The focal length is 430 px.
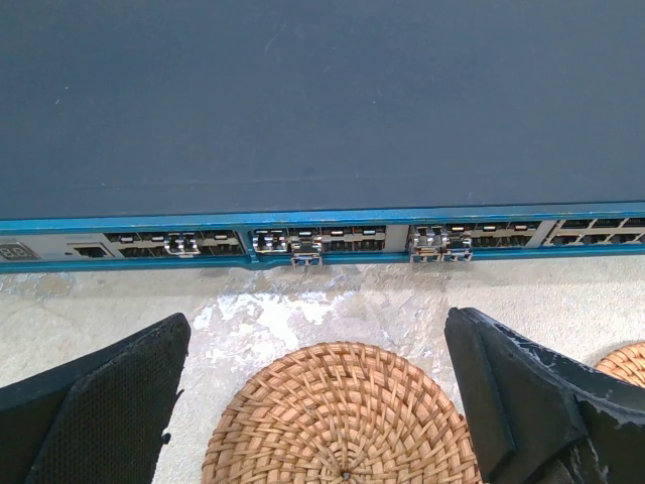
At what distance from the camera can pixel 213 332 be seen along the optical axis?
0.200 metres

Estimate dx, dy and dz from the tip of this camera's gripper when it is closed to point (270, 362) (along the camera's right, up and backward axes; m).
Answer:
(-0.023, -0.026, -0.042)

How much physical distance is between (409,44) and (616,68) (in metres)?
0.108

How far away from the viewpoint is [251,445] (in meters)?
0.169

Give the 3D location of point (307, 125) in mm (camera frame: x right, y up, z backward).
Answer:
(-7, 55, -208)

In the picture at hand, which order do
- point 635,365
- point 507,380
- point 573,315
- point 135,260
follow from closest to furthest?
point 507,380 → point 635,365 → point 573,315 → point 135,260

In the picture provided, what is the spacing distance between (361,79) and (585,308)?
156 millimetres

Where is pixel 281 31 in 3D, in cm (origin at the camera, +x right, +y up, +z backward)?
(-2.3, 12.0, -24.8)

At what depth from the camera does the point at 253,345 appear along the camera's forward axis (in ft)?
0.641

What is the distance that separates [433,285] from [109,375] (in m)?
0.147

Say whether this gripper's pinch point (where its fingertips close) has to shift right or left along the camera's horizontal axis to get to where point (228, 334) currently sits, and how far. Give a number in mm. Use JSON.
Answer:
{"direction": "left", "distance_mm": 43}

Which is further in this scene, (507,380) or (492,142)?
(492,142)

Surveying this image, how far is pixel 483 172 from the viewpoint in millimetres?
186

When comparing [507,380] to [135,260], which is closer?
[507,380]

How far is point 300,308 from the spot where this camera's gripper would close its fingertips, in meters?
0.057

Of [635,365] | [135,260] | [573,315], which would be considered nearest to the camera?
[635,365]

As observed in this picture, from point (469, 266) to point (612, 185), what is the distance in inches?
2.79

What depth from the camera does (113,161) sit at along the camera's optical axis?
0.203 m

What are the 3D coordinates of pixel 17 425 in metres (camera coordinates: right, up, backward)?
(-0.049, -0.029, -0.071)

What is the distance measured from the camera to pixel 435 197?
18.1 centimetres

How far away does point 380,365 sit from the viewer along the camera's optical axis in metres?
0.182

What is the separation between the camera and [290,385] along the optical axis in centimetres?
18.1

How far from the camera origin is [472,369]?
121 mm

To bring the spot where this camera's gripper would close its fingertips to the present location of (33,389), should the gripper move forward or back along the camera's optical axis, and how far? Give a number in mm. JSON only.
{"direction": "back", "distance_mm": 62}

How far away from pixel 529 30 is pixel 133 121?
21.8cm

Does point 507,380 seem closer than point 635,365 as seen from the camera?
Yes

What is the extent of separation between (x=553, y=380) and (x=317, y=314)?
130 millimetres
